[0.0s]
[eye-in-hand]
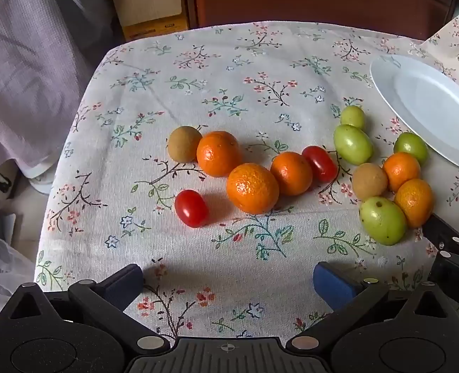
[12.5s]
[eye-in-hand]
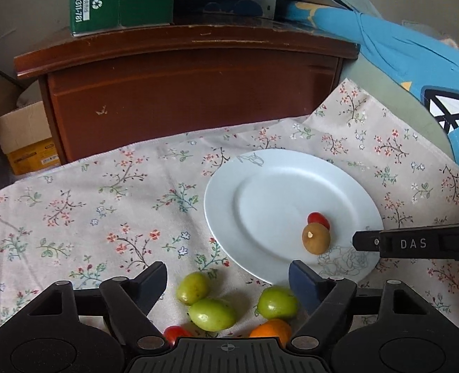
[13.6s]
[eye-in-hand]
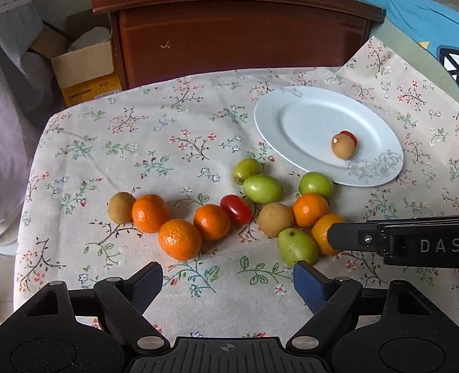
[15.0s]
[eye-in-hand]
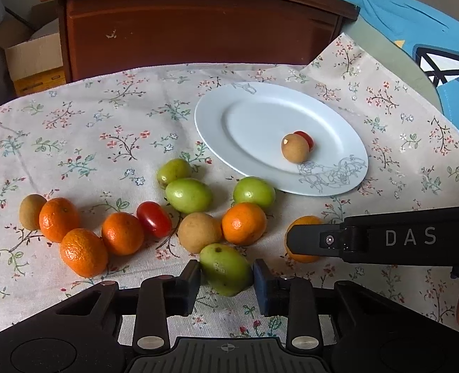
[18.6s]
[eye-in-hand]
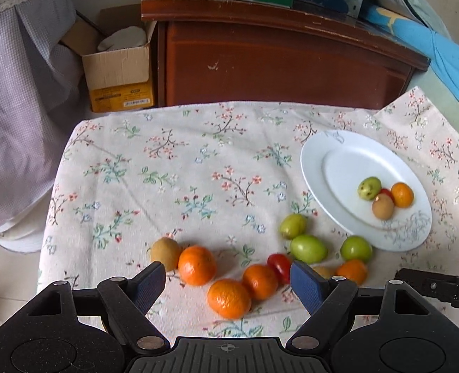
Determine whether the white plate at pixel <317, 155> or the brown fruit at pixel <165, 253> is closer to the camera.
brown fruit
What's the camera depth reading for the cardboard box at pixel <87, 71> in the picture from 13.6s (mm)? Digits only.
424
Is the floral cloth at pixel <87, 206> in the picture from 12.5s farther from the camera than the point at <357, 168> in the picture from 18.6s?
no
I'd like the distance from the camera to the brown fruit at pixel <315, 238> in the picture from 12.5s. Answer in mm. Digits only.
232
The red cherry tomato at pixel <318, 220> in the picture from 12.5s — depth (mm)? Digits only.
253
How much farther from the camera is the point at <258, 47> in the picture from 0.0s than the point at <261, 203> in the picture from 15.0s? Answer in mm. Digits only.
103
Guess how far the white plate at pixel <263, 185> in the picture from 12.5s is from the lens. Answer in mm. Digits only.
310
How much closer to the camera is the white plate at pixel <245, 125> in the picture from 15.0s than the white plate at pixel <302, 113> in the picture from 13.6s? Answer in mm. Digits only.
54
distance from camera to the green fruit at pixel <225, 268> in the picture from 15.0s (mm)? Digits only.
138
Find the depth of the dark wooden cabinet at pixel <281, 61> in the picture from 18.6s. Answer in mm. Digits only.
345
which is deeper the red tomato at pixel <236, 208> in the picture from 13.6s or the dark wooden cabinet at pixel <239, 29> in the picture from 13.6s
dark wooden cabinet
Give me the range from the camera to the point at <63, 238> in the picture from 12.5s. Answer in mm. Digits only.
231
